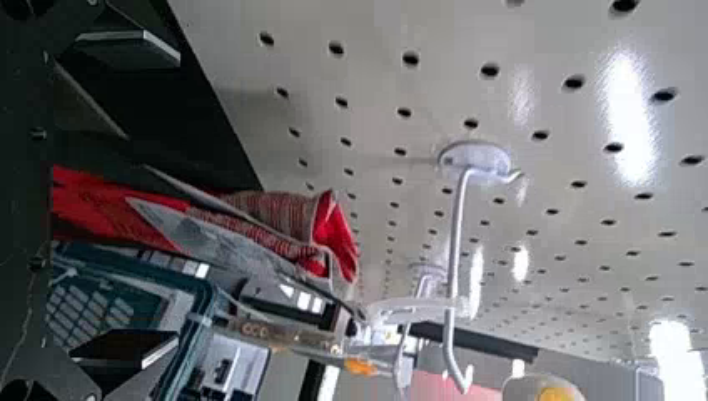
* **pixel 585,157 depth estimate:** 16.0 centimetres
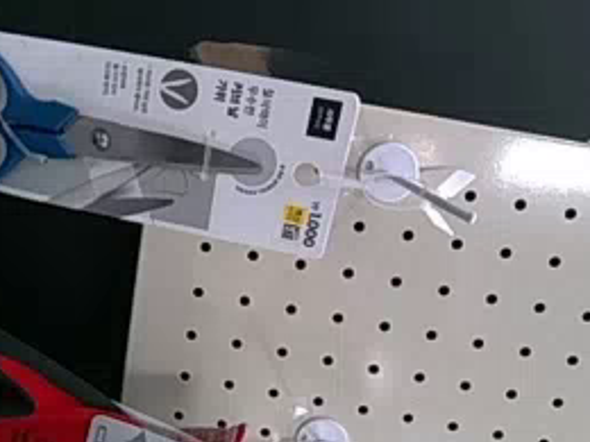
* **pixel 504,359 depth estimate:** 32.5 centimetres
